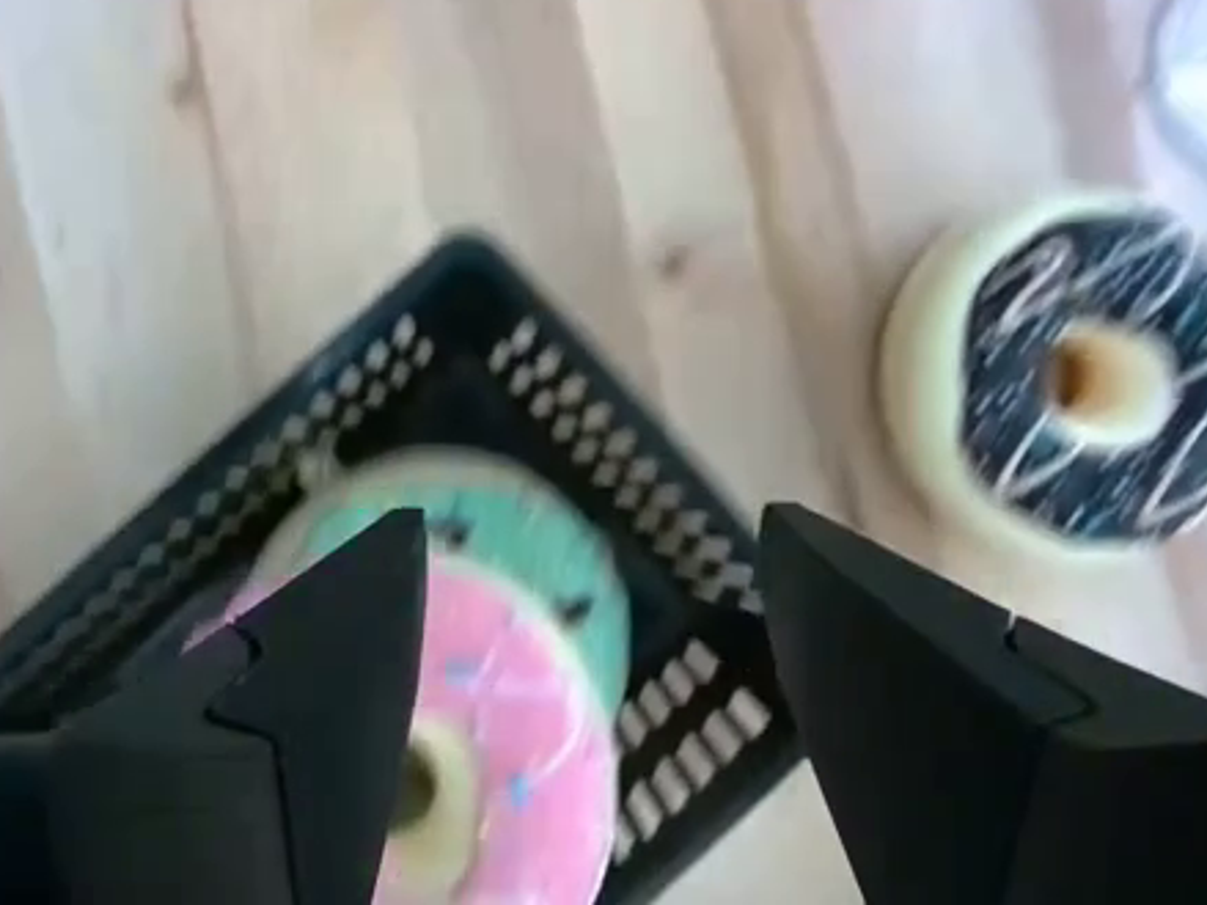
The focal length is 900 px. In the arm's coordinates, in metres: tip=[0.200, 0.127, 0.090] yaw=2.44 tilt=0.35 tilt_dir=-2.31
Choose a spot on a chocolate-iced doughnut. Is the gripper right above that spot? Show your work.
Chocolate-iced doughnut: pixel (1087, 367)
Spot straight below the gripper: (576, 490)
Offset right in the image: about 0.109 m
Offset up in the image: about 0.026 m
Image right, in the arm's axes = (cos(yaw), sin(yaw)) = (cos(2.44), sin(2.44)) = (-0.764, 0.645)
Image up, in the arm's axes = (-sin(yaw), cos(yaw)) = (-0.645, -0.764)
Move = offset right * image right + offset up * image up = 0.109 * (-0.764, 0.645) + 0.026 * (-0.645, -0.764) = (-0.100, 0.050) m
New position = tip + move = (0.200, 0.127) + (-0.100, 0.050) = (0.100, 0.177) m
Distance to move = sqrt((-0.100)^2 + 0.050^2) = 0.112 m
Lined up (within 0.02 m)? 0.112 >= 0.02, so no
